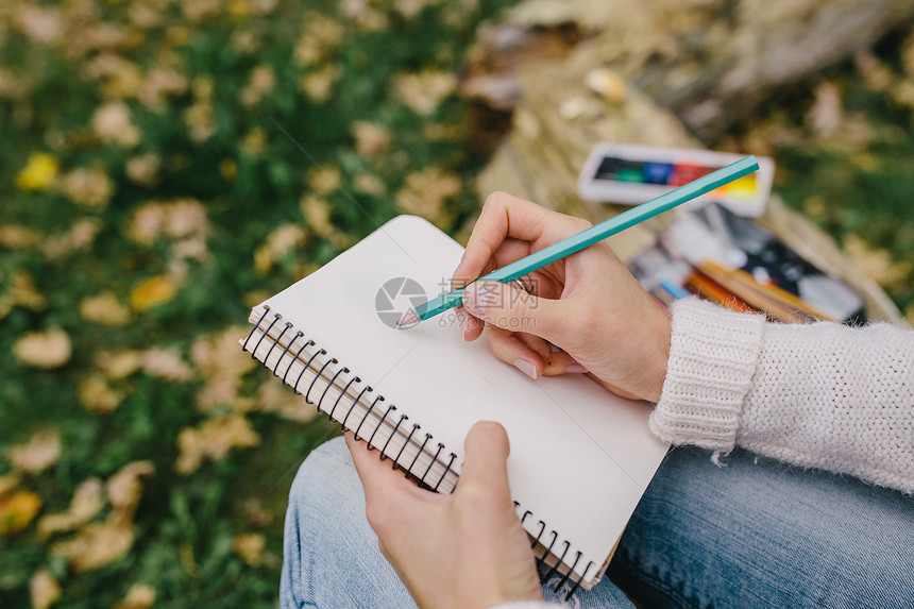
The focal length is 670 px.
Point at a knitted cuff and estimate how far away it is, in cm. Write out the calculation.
Pixel: (707, 374)
Endpoints: (691, 443), (722, 307)
Size in pixels = sqrt((722 - 691)^2 + (443 - 307)^2) = 139 px
Actual size: about 6.4 cm
Distance from the camera = focal length * actual size / size in pixels = 670 * 6.4 / 139 = 30.8 cm
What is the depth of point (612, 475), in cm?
30.7
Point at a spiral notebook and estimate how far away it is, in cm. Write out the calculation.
Pixel: (453, 394)
Endpoints: (290, 286), (631, 512)
Size in pixels = sqrt((631 - 290)^2 + (512 - 286)^2) = 409 px
Actual size: about 18.9 cm
Distance from the camera = focal length * actual size / size in pixels = 670 * 18.9 / 409 = 31.0 cm
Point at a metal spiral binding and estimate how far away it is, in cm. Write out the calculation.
Pixel: (379, 423)
Endpoints: (255, 324), (580, 579)
Size in pixels = sqrt((580 - 255)^2 + (579 - 324)^2) = 413 px
Actual size: about 18.5 cm
Distance from the camera = focal length * actual size / size in pixels = 670 * 18.5 / 413 = 30.0 cm
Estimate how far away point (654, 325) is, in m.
0.316
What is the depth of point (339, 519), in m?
0.322
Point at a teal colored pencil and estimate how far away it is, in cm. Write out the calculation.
Pixel: (595, 233)
Endpoints: (401, 322), (758, 163)
Size in pixels = sqrt((758 - 401)^2 + (322 - 163)^2) = 391 px
Actual size: about 18.1 cm
Distance from the camera = focal length * actual size / size in pixels = 670 * 18.1 / 391 = 31.0 cm
